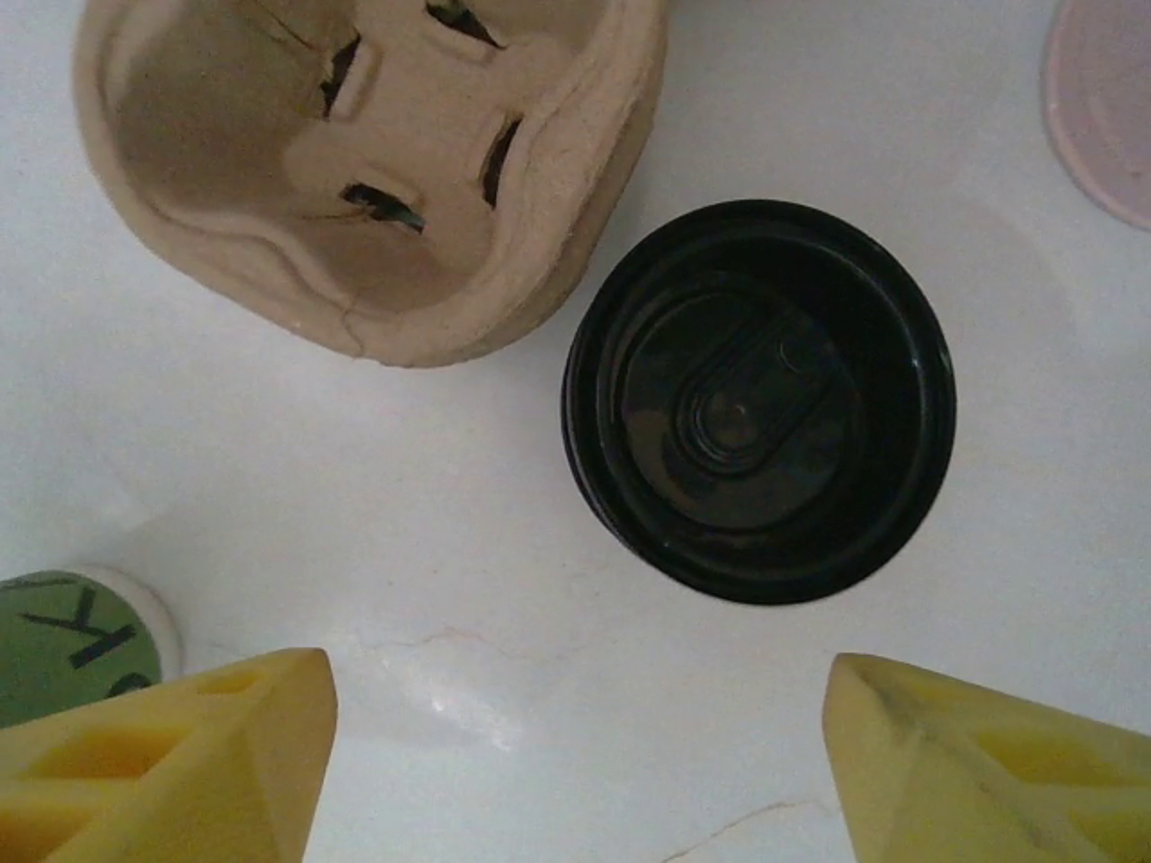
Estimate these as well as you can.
Poking the round black lid so it drifts away from the brown pulp cup carrier: left or right side, as the camera sees it?
[1] right [2] left
[2]
If you flipped this picture across its horizontal axis, on which side of the brown pulp cup carrier would the round black lid be: right or left?
[1] left [2] right
[2]
